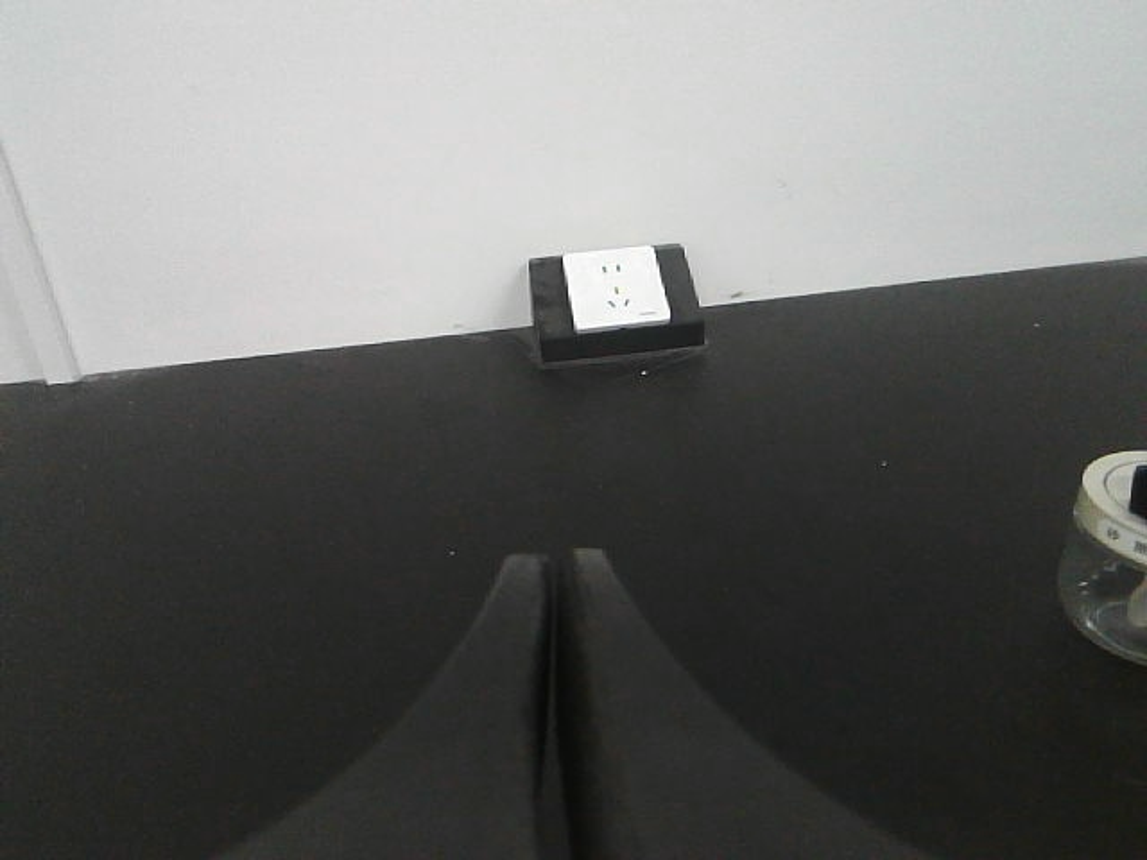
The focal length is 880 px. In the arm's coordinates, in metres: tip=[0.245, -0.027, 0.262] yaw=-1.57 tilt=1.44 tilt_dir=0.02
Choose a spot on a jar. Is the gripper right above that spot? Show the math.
Jar: pixel (1104, 554)
Where the gripper would land: below the image
Gap right in the image ≈ 0.240 m
Gap up in the image ≈ 0.224 m
Image right, in the arm's axes = (cos(yaw), sin(yaw)) = (cos(-1.57), sin(-1.57)) = (0.001, -1.000)
Image up, in the arm's axes = (-sin(yaw), cos(yaw)) = (1.000, 0.001)
Move = gap right × image right + gap up × image up = 0.240 × (0.001, -1.000) + 0.224 × (1.000, 0.001) = (0.224, -0.240) m
Target = tip + move = (0.245, -0.027) + (0.224, -0.240) = (0.469, -0.267) m
Distance to move = √(0.224² + (-0.240)²) = 0.328 m
Lined up (within 0.02 m)? 0.328 ≥ 0.02, so no
